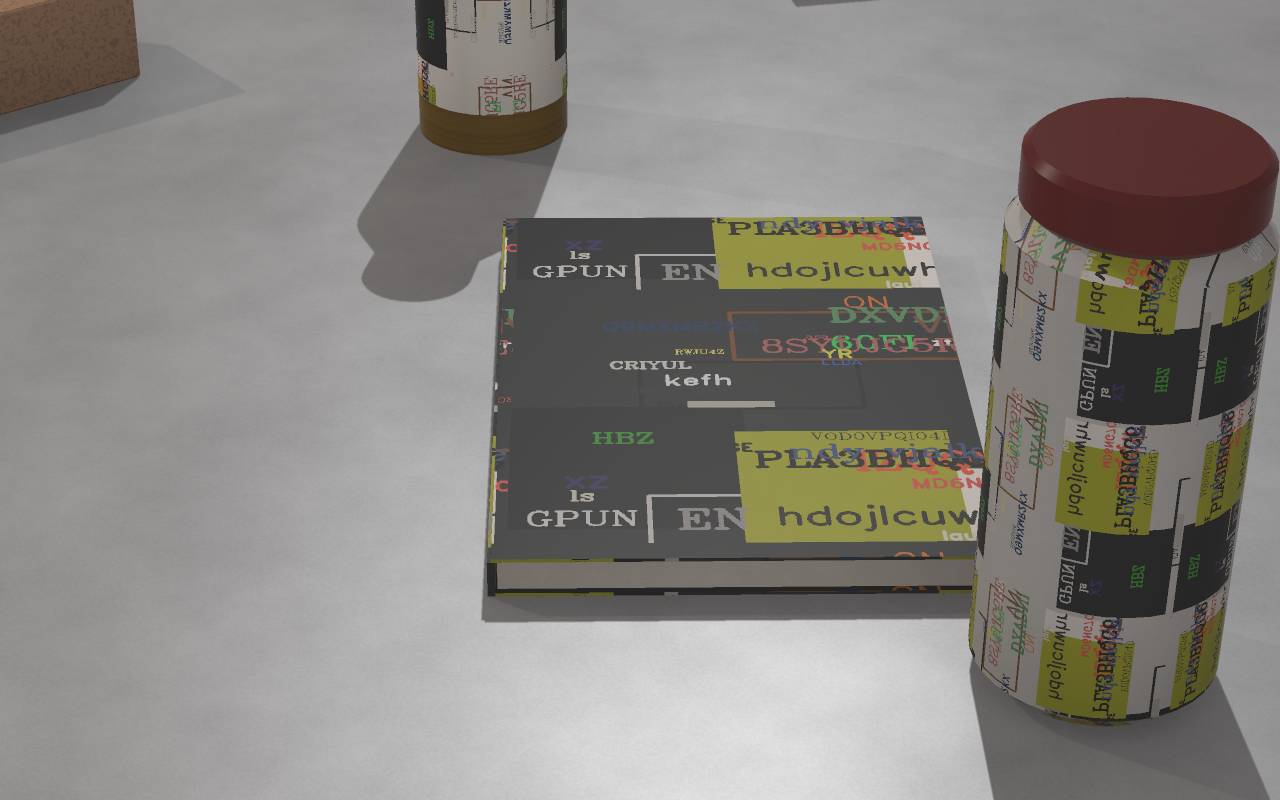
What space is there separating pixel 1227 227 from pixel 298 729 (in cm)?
24.3

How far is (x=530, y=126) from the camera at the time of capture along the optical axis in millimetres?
892

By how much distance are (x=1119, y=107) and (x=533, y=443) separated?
0.20m

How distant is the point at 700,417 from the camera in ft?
2.37

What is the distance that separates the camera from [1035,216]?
1.862ft

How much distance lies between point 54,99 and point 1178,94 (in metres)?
0.40

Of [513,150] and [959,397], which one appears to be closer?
[959,397]

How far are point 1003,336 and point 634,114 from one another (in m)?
0.36

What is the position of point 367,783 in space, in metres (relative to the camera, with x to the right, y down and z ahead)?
(-0.062, 0.088, 0.600)

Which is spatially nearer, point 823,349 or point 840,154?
point 823,349

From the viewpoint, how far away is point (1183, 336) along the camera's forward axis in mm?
561

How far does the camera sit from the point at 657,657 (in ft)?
2.11

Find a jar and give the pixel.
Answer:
(1121, 406)

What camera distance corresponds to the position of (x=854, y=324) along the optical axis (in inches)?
30.23

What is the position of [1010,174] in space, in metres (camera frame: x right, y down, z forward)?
(0.125, -0.076, 0.884)

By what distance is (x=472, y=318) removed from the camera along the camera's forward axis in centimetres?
79.3

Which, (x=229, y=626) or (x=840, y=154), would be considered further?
(x=840, y=154)

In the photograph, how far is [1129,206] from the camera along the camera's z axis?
54.9 centimetres
